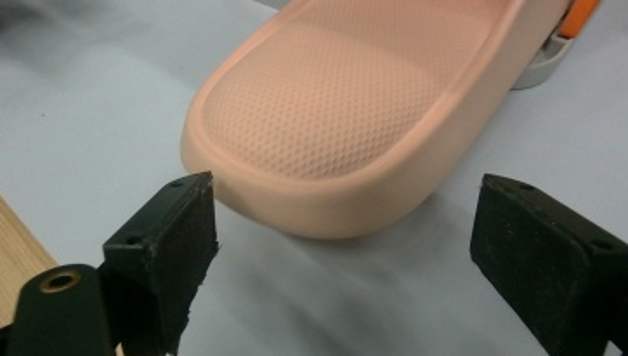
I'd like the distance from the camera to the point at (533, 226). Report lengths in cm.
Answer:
8 cm
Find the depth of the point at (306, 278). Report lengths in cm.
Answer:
13 cm
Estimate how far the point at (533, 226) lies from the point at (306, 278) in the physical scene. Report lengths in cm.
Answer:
8 cm
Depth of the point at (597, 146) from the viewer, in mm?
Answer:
150 mm
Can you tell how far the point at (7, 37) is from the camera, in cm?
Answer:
26 cm
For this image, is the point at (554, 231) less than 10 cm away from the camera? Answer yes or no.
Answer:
yes
